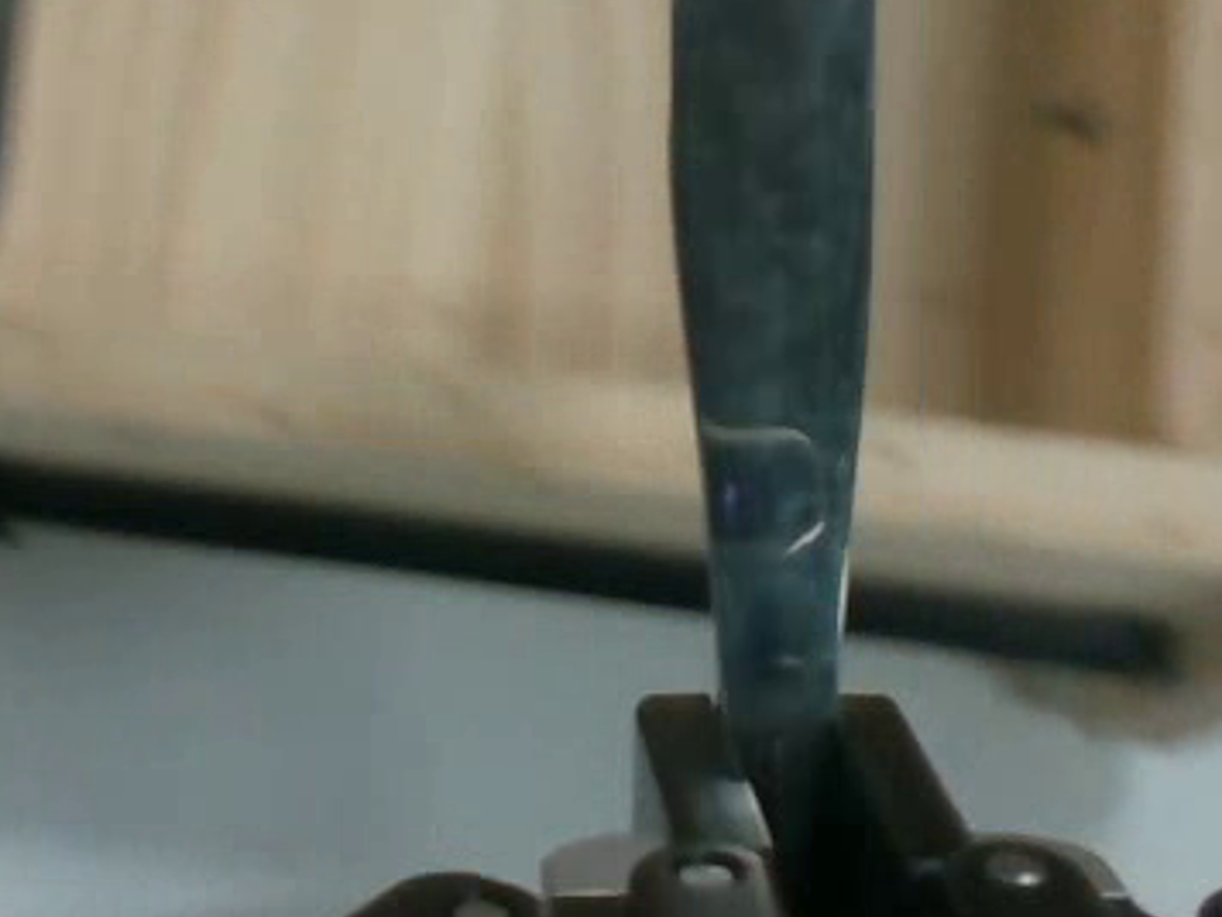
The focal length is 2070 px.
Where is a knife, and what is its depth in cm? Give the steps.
Location: (774, 197)
Endpoints: (676, 264), (868, 266)
Span in the image = √((868 − 676)² + (266 − 264)²) = 192 px
Actual span ≈ 1.5 cm
Depth = focal length × actual span ÷ span in the image = 2070 × 1.5 ÷ 192 = 16.2 cm
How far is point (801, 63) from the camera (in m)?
0.161
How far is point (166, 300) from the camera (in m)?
0.405
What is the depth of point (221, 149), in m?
0.411
